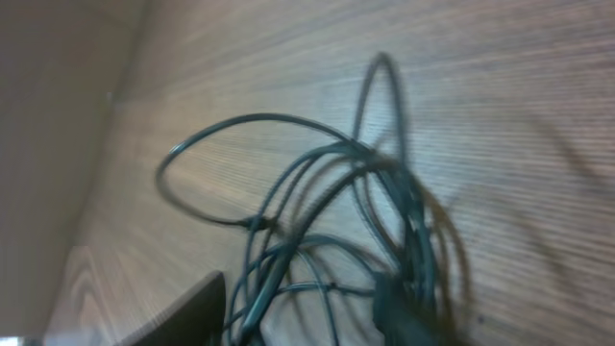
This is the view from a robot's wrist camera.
Q: Tell me the distance from the viewpoint to pixel x=534, y=291.
A: 11 cm
Q: Give me the depth of pixel x=307, y=246.
A: 19 cm
Q: Which of the two, pixel x=528, y=243 or pixel x=420, y=40, is further from the camera?
A: pixel x=420, y=40
Q: nearer the camera? pixel x=200, y=318 or pixel x=296, y=81
A: pixel x=200, y=318
